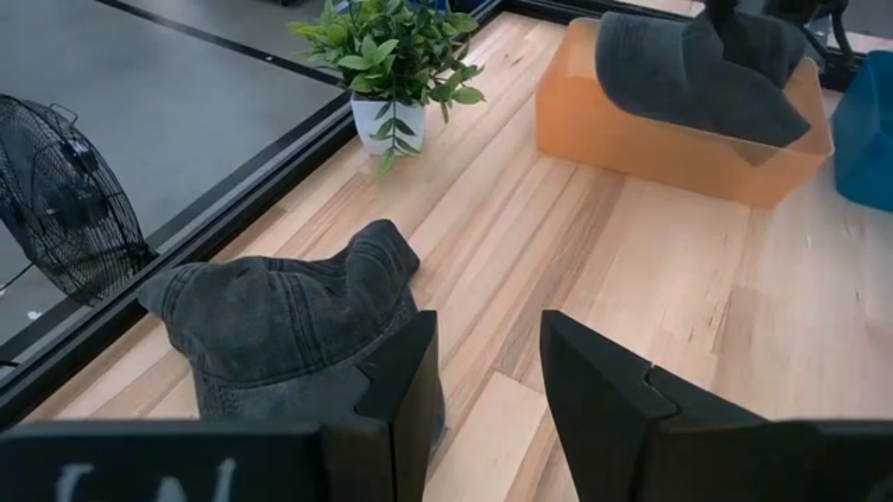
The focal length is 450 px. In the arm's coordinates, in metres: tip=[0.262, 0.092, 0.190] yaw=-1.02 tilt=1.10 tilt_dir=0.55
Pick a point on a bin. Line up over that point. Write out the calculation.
Bin: at (656, 140)
Where the gripper would land: below the picture
Gap right in the picture ≈ 0.175 m
Gap up in the picture ≈ 0.290 m
Picture right, in the arm's axes = (cos(yaw), sin(yaw)) = (cos(-1.02), sin(-1.02)) = (0.523, -0.852)
Picture up, in the arm's axes = (-sin(yaw), cos(yaw)) = (0.852, 0.523)
Move = gap right × picture right + gap up × picture up = 0.175 × (0.523, -0.852) + 0.290 × (0.852, 0.523) = (0.339, 0.003) m
New position = tip + move = (0.262, 0.092) + (0.339, 0.003) = (0.601, 0.095) m
Distance to move = √(0.339² + 0.003²) = 0.339 m
Lined up before moving (within 0.02 m)? 0.339 ≥ 0.02, so no
